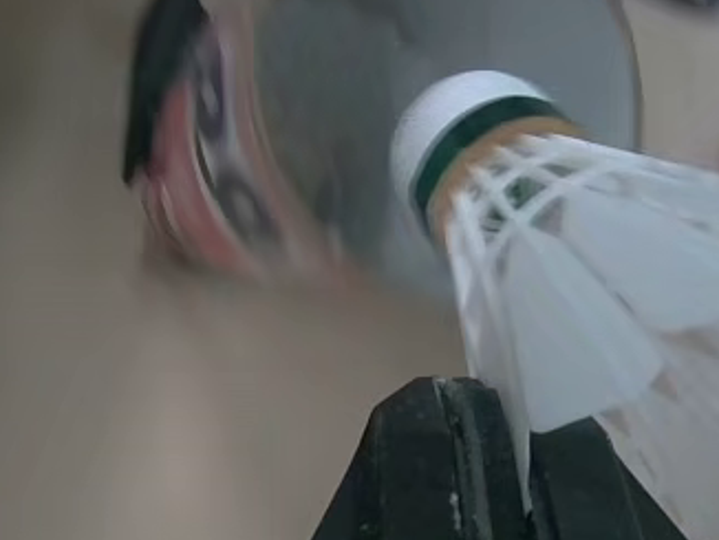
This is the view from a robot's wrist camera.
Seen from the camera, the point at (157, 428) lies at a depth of 203 mm.
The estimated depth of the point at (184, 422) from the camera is 208 mm.
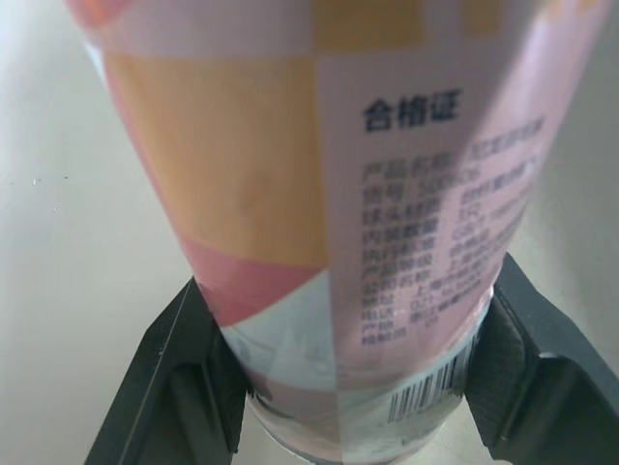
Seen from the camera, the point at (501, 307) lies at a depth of 61 mm.
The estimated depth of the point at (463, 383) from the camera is 70 mm.
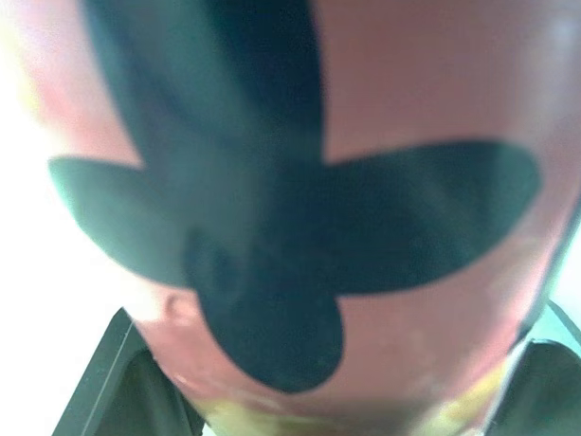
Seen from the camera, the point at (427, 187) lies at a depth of 59 mm.
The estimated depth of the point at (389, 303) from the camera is 67 mm.
